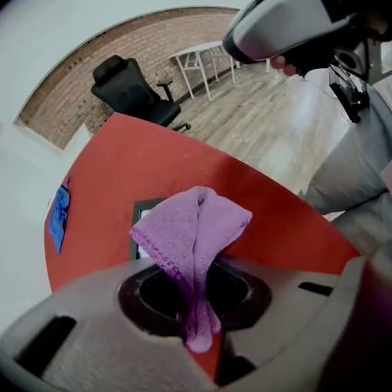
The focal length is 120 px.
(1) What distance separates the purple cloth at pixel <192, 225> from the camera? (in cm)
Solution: 9.2
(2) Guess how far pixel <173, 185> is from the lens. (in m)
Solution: 0.179
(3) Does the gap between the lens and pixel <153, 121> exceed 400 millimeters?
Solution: yep
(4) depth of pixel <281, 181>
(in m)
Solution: 0.844
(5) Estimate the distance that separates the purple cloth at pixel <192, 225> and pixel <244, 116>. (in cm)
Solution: 159.5
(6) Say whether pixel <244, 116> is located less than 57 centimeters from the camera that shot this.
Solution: nope
